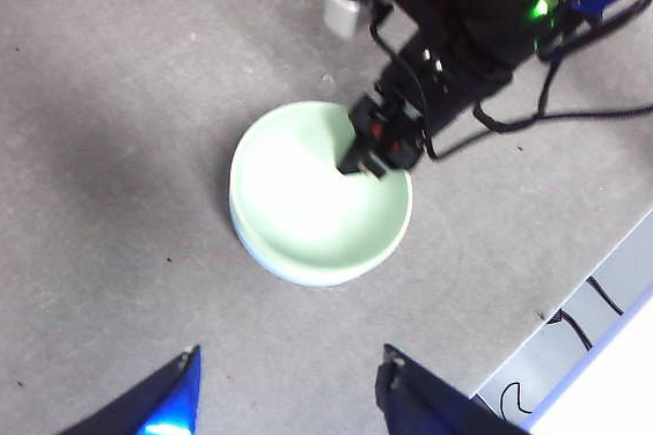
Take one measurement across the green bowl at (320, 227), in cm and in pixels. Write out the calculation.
Real span: about 14.6 cm
Edges: (249, 130), (377, 265)
Apparent span = sqrt((377 - 249)^2 + (265 - 130)^2) = 186 px
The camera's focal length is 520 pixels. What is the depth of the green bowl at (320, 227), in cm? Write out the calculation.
Depth = focal length * real span / apparent span = 520 * 14.6 / 186 = 40.8 cm
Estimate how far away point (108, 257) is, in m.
0.441
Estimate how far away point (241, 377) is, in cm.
42.9
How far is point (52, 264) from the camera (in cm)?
43.4
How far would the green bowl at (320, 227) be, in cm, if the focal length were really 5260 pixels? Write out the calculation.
Depth = focal length * real span / apparent span = 5260 * 14.6 / 186 = 412.9 cm
